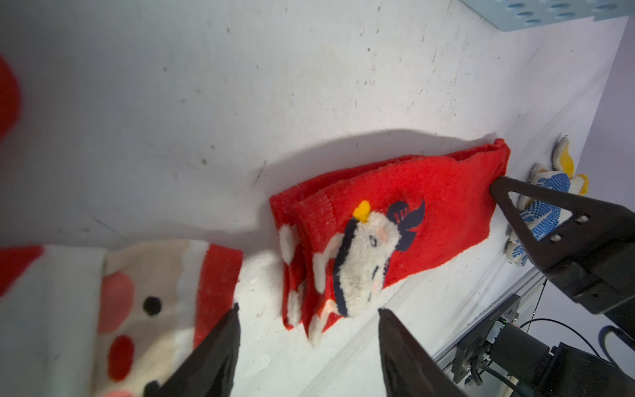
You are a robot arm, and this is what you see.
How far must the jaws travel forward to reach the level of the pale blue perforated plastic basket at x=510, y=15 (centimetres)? about 10.8 cm
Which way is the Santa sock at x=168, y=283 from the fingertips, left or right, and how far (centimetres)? 5.8 cm to the left
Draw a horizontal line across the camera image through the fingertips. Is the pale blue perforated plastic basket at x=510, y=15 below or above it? above
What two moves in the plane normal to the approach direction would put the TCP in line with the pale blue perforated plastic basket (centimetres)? 12.3 cm to the right, then 11.9 cm up
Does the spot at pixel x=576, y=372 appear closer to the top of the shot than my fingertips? no
